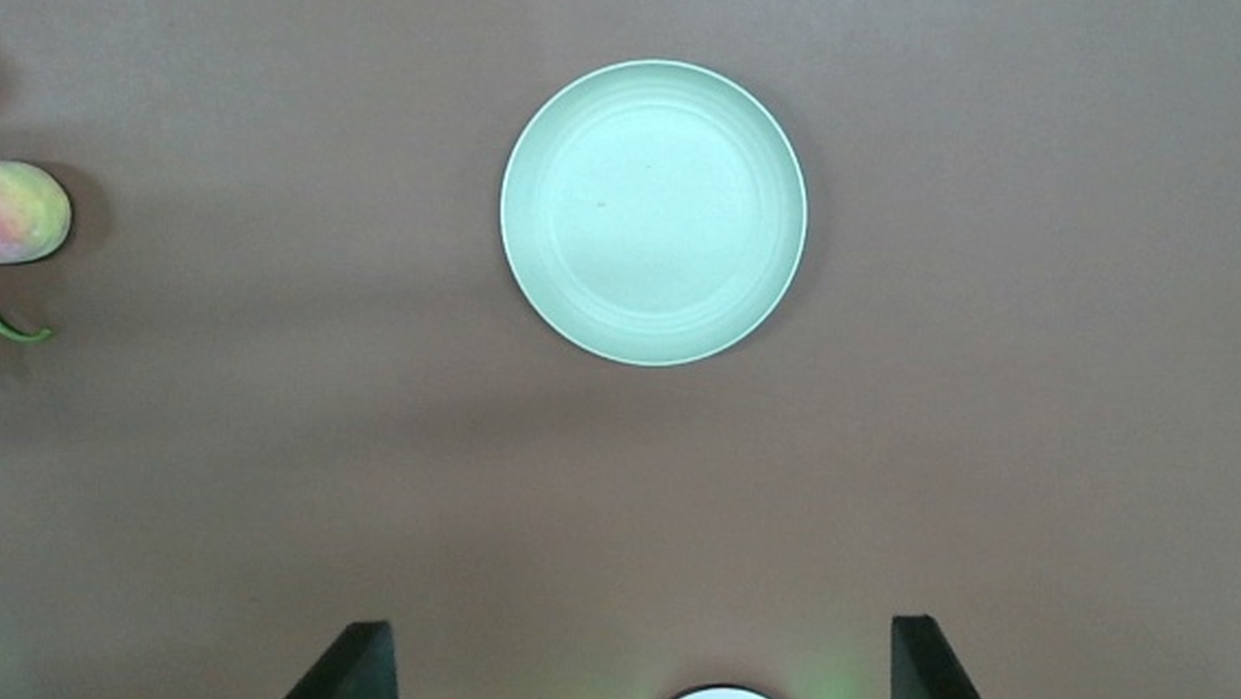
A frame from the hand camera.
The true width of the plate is 225 mm.
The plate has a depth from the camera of 635 mm.
